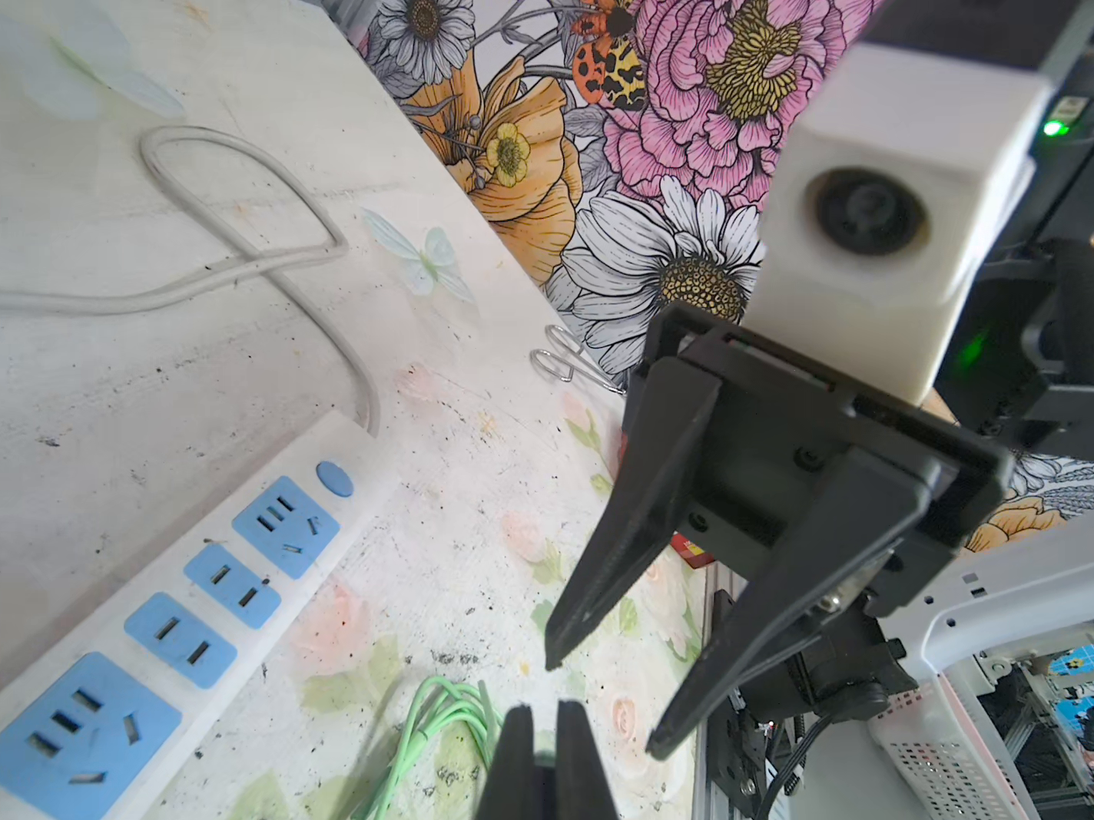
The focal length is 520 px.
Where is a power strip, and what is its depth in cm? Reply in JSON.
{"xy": [46, 778], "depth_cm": 14.6}
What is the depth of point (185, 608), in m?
0.188
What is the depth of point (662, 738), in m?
0.129
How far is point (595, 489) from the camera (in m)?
0.491
